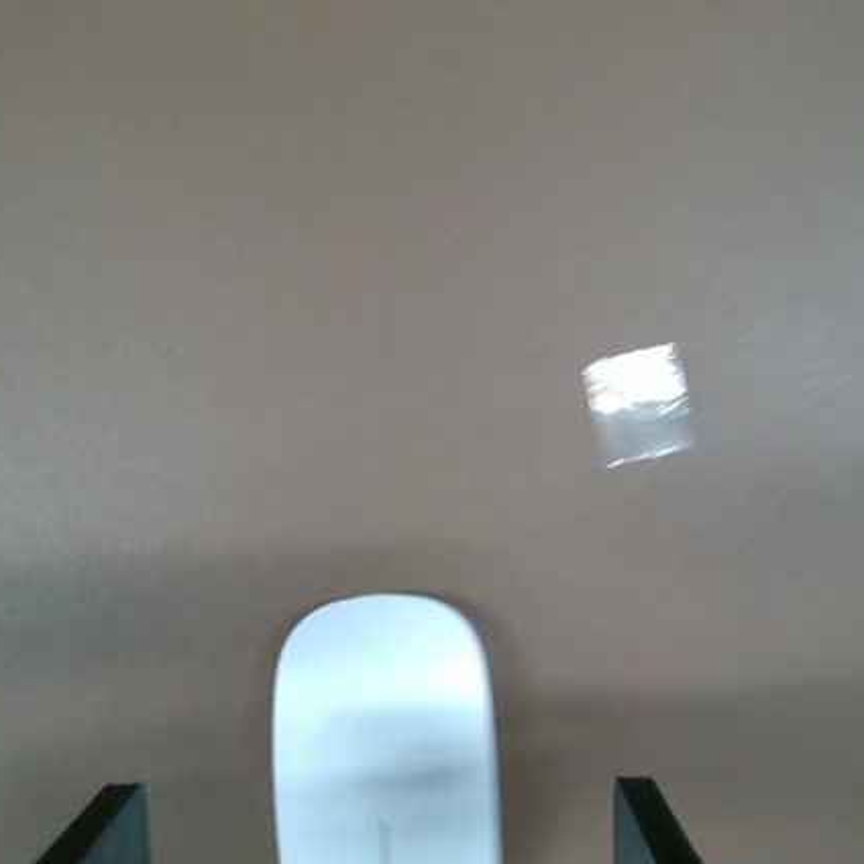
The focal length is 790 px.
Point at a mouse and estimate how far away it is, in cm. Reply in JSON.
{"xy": [384, 714], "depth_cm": 21.7}
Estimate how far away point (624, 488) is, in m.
0.225
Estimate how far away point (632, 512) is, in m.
0.225
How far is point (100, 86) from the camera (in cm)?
22.5
